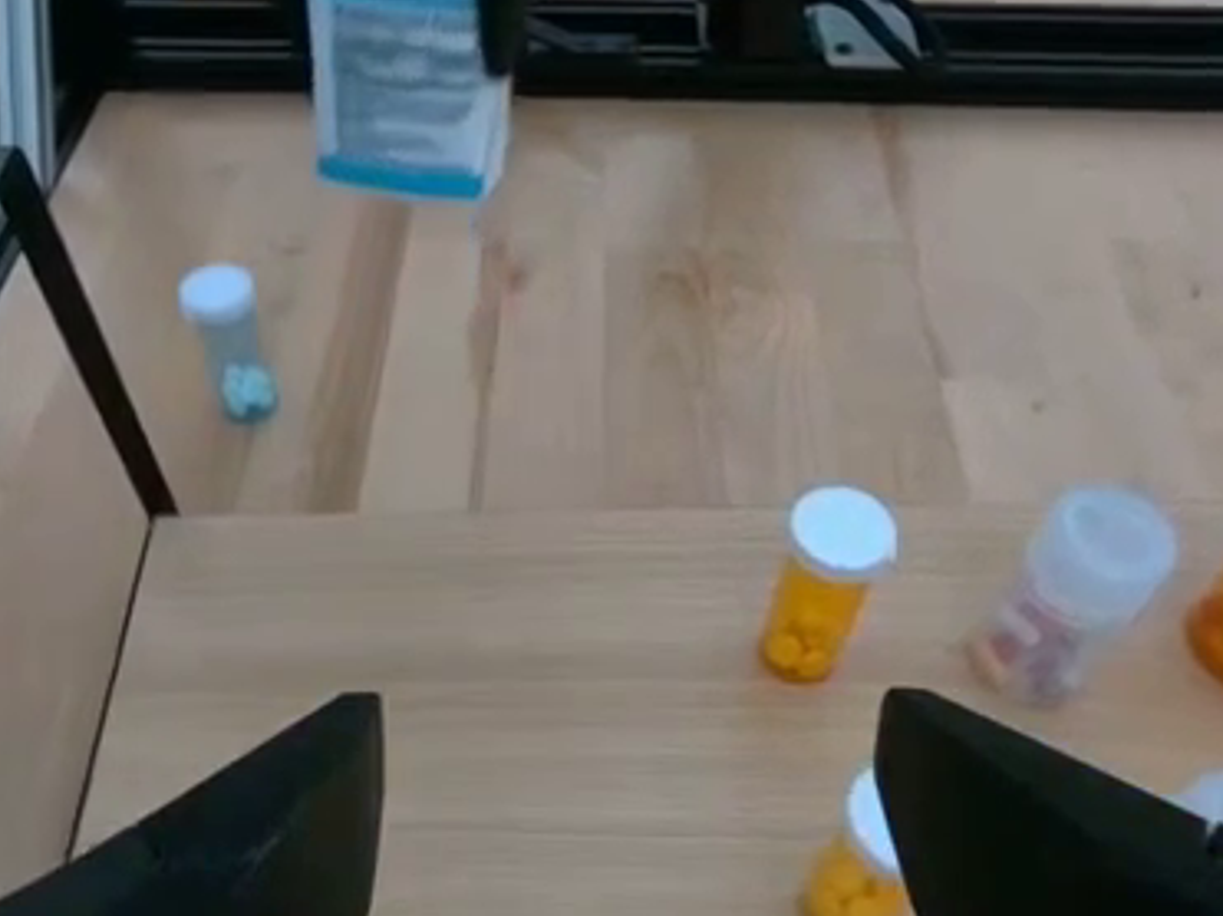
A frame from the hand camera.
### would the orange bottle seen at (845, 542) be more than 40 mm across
No.

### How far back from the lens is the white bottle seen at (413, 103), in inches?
I'd say 10.6 in.

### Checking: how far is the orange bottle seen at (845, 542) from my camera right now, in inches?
Looks like 10.4 in.

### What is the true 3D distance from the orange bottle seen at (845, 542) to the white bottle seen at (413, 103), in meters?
Somewhere around 0.155 m.

